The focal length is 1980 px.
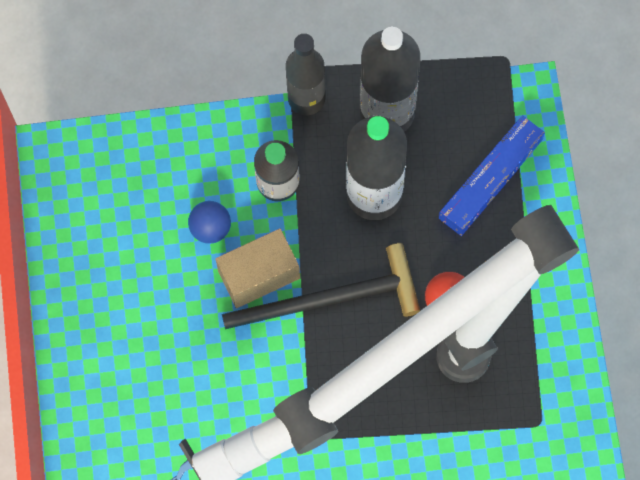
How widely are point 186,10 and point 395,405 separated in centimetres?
115.9

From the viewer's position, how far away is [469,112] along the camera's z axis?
3.150 m

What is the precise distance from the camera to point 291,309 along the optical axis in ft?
9.966

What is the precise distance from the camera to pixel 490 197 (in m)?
3.077

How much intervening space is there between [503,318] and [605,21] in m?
1.217

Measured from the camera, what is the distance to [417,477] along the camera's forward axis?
298.7 centimetres

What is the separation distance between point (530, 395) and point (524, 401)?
1.3cm

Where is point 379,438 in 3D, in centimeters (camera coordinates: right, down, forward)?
(9.0, 30.1, 300.4)

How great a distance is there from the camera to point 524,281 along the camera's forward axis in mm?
2661

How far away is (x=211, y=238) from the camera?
304.8 cm

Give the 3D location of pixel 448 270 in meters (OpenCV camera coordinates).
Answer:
(0.199, 0.047, 3.077)

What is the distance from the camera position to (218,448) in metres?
2.700

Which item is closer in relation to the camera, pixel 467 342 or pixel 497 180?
pixel 467 342

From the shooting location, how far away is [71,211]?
10.208 feet

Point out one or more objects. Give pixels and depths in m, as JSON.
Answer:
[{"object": "hammer", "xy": [338, 295], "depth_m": 3.041}]

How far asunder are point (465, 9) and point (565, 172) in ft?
2.682
